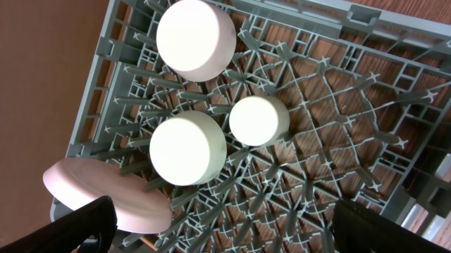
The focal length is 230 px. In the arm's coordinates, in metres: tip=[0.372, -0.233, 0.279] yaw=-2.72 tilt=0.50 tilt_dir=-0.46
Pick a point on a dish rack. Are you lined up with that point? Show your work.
Dish rack: at (349, 60)
Spot straight below the gripper: (282, 140)
Offset right in the picture ≈ 0.089 m
Offset up in the picture ≈ 0.116 m
Picture right, in the arm's axes = (cos(yaw), sin(yaw)) = (cos(-2.72), sin(-2.72)) = (-0.912, -0.409)
Picture up, in the arm's axes = (-sin(yaw), cos(yaw)) = (0.409, -0.912)
Move = offset right * picture right + offset up * picture up = 0.089 * (-0.912, -0.409) + 0.116 * (0.409, -0.912) = (-0.034, -0.142) m
New position = tip + move = (0.372, -0.233) + (-0.034, -0.142) = (0.338, -0.375) m
Distance to move = sqrt((-0.034)^2 + (-0.142)^2) = 0.146 m
Lined up (within 0.02 m)? 0.146 >= 0.02, so no
